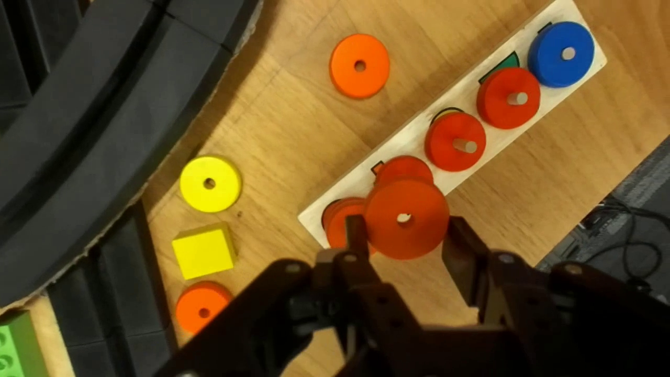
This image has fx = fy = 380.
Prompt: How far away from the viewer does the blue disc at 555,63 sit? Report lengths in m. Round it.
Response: The blue disc at 555,63 sits about 0.23 metres away.

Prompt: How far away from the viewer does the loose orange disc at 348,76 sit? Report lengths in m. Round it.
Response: The loose orange disc at 348,76 sits about 0.23 metres away.

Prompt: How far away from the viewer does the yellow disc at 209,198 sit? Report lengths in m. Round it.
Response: The yellow disc at 209,198 sits about 0.24 metres away.

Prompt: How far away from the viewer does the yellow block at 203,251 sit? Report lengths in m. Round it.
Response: The yellow block at 203,251 sits about 0.24 metres away.

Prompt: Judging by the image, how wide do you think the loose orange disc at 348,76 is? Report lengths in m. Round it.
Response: It measures about 0.04 metres.

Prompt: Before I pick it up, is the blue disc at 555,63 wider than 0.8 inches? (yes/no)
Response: yes

